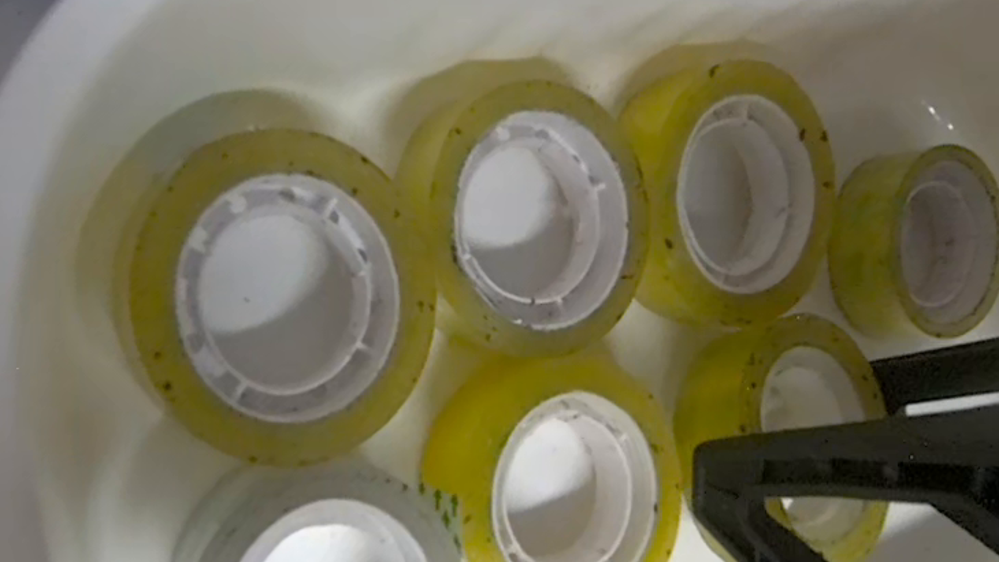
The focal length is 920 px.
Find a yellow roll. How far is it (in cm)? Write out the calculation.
Pixel: (548, 449)
Edge pixels: (460, 537), (670, 431)
Span in the image = √((670 − 460)² + (537 − 431)²) = 235 px
Actual span ≈ 4.3 cm
Depth = focal length × actual span / span in the image = 920 × 4.3 / 235 = 16.8 cm
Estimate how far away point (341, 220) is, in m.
0.141
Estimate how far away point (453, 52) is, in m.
0.150
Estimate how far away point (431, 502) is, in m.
0.160
